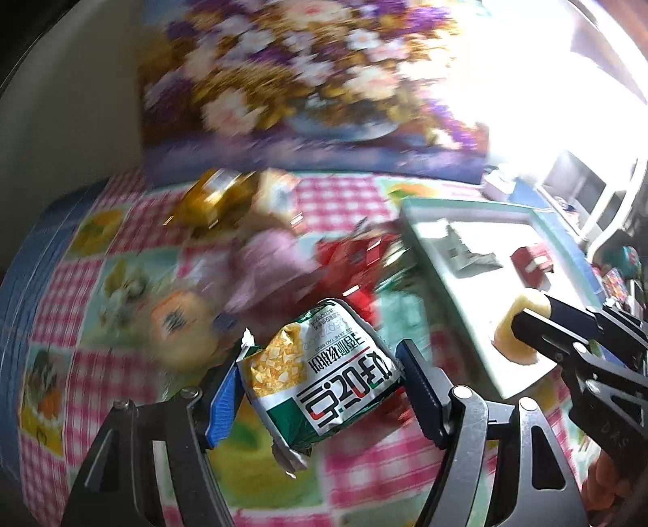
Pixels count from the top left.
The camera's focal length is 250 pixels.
Input: Range to pixel (238, 298), in millimetres?
Output: roughly 153 millimetres
Input: Range to pixel (528, 353), in millimetres?
Output: roughly 113 millimetres
Input: Range to pixel (420, 358), in millimetres?
Output: roughly 98 millimetres
Input: Range to pixel (186, 134), in millimetres?
Output: roughly 280 millimetres
Input: Range to pixel (463, 251), in millimetres?
Output: roughly 239 millimetres
Input: Range to pixel (184, 246), in millimetres?
Output: roughly 244 millimetres
Input: Tell me the distance between pixel (212, 78) and pixel (186, 134). In millimetres, please.
Output: roughly 93 millimetres
Input: What's the spatial distance between pixel (463, 251) and pixel (238, 298), in millimetres?
Output: roughly 230 millimetres
